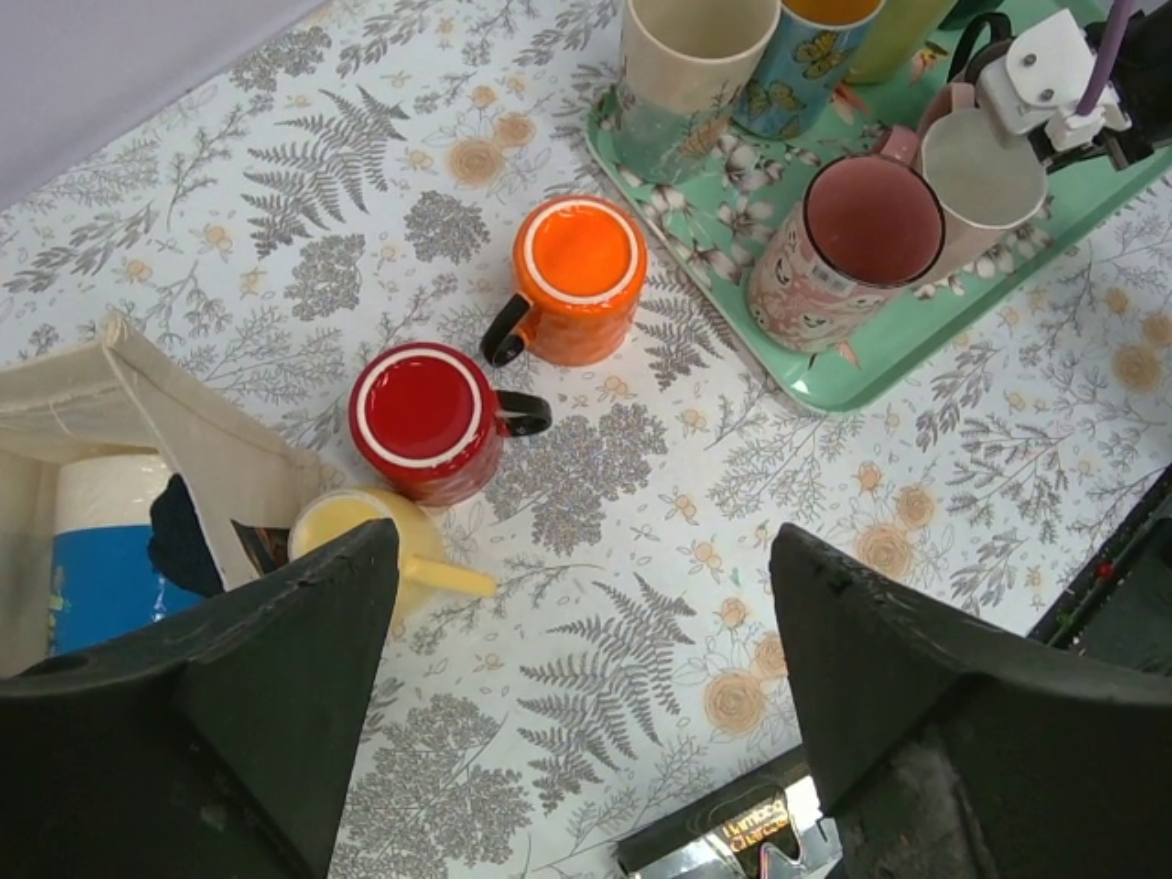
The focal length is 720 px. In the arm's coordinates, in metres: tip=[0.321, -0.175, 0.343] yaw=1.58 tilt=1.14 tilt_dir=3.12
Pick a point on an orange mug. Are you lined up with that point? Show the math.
Orange mug: at (579, 251)
Spot straight below the gripper: (542, 609)
Error right in the picture ≈ 0.014 m
Error up in the picture ≈ 0.208 m
Picture right, in the arm's axes = (cos(yaw), sin(yaw)) = (cos(1.58), sin(1.58)) = (-0.009, 1.000)
Picture up, in the arm's axes = (-sin(yaw), cos(yaw)) = (-1.000, -0.009)
Move = error right × picture right + error up × picture up = 0.014 × (-0.009, 1.000) + 0.208 × (-1.000, -0.009) = (-0.208, 0.012) m
Goal = tip + move = (0.321, -0.175) + (-0.208, 0.012) = (0.113, -0.163) m
Distance to move = √((-0.208)² + 0.012²) = 0.208 m
Lined up (within 0.02 m)? 0.208 ≥ 0.02, so no
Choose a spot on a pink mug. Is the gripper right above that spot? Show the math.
Pink mug: at (861, 237)
Spot straight below the gripper: (542, 609)
Error right in the picture ≈ 0.178 m
Error up in the picture ≈ 0.211 m
Picture right, in the arm's axes = (cos(yaw), sin(yaw)) = (cos(1.58), sin(1.58)) = (-0.009, 1.000)
Picture up, in the arm's axes = (-sin(yaw), cos(yaw)) = (-1.000, -0.009)
Move = error right × picture right + error up × picture up = 0.178 × (-0.009, 1.000) + 0.211 × (-1.000, -0.009) = (-0.213, 0.176) m
Goal = tip + move = (0.321, -0.175) + (-0.213, 0.176) = (0.108, 0.001) m
Distance to move = √((-0.213)² + 0.176²) = 0.276 m
Lined up (within 0.02 m)? 0.276 ≥ 0.02, so no
